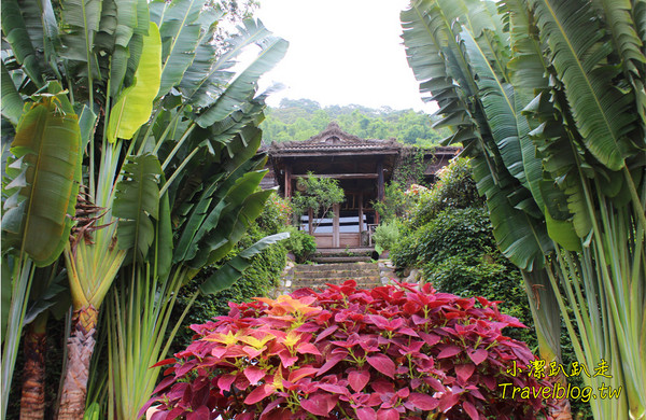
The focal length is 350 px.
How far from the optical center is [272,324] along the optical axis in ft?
6.06

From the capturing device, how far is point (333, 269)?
866 cm

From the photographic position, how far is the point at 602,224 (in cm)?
251

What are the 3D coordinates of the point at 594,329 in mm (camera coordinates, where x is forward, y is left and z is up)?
(2426, -1886, -825)

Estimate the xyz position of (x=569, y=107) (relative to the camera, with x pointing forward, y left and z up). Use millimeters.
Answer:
(2354, -1656, 692)

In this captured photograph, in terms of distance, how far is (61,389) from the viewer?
2.85 meters

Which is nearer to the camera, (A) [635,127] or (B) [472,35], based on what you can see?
(A) [635,127]

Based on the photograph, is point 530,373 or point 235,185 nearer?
point 530,373

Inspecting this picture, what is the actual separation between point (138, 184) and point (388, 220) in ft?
33.9

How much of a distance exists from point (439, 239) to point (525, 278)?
294cm

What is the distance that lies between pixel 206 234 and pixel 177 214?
1.29ft

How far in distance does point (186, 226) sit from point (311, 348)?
242 centimetres

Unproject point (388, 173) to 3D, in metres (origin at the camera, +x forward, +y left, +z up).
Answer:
(14.51, -2.70, 1.50)

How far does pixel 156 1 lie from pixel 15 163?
2858mm

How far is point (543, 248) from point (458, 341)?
155 cm

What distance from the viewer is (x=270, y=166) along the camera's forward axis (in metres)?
14.1

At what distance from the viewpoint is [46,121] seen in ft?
7.30

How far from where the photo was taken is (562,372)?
259 centimetres

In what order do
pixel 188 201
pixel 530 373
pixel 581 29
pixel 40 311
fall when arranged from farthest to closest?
pixel 188 201, pixel 40 311, pixel 581 29, pixel 530 373

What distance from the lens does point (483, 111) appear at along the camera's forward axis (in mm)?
3133

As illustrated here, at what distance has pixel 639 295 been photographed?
226 cm

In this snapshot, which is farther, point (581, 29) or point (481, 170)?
point (481, 170)

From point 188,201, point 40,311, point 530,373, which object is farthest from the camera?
point 188,201
